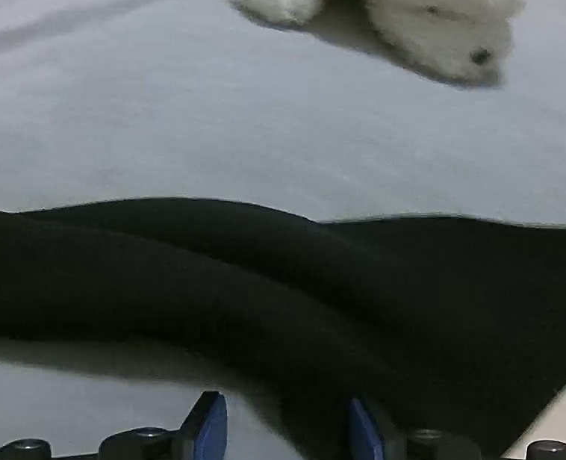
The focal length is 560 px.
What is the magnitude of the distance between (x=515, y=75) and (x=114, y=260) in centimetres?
37.2

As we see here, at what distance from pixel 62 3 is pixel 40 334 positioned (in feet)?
0.88

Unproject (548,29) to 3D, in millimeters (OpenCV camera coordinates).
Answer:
(295, -231, 547)

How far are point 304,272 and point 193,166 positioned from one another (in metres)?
0.09

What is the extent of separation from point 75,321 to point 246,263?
0.199ft

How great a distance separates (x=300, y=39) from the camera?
36.2cm

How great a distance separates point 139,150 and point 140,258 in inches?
3.51

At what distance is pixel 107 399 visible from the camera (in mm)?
162

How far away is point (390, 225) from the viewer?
0.777 ft

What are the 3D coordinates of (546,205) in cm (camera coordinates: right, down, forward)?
(15.0, -1.6, 29.4)

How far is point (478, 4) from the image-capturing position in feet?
1.12

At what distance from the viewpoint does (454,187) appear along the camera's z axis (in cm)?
28.3

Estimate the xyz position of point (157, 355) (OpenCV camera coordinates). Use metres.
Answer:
(-0.041, 0.041, 0.177)

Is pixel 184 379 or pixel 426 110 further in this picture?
pixel 426 110

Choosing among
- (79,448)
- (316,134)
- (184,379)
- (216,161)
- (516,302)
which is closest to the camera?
(79,448)

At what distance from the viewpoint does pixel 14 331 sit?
0.16 m

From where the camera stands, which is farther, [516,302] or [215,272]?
[516,302]

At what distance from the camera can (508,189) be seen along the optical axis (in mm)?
295

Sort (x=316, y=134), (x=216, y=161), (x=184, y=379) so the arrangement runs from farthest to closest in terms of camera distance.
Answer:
(x=316, y=134), (x=216, y=161), (x=184, y=379)

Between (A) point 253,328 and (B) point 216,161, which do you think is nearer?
(A) point 253,328

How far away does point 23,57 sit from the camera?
0.930ft

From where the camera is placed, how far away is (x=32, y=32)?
30.4 centimetres

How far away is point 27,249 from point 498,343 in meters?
0.17
